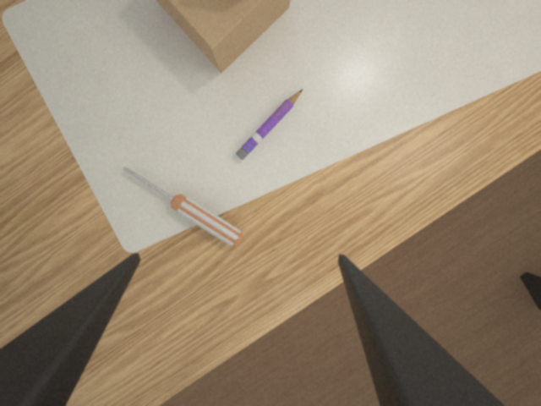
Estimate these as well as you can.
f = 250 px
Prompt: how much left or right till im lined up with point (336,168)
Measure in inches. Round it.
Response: Something like 3 inches to the right.

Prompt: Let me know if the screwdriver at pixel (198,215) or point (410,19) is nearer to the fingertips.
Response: The screwdriver at pixel (198,215).

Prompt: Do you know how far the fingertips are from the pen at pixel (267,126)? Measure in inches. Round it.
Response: About 6 inches from the pen at pixel (267,126).

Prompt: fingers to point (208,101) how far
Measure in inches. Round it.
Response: Around 7 inches to point (208,101).

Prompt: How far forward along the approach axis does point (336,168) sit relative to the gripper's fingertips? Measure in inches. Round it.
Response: It's 6 inches.

